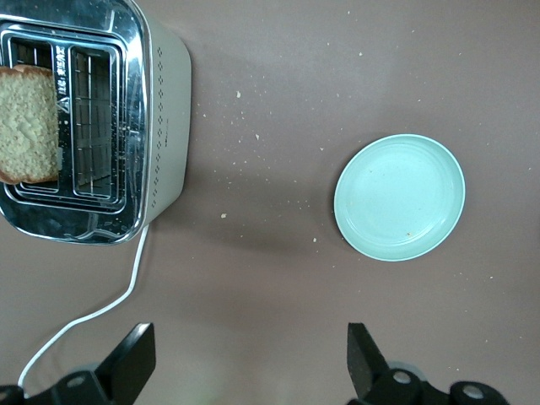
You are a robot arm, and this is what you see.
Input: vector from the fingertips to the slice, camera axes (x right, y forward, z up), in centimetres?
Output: (-21.1, 13.1, 14.3)
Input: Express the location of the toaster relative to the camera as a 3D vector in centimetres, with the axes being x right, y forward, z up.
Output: (-13.6, 29.2, 12.3)
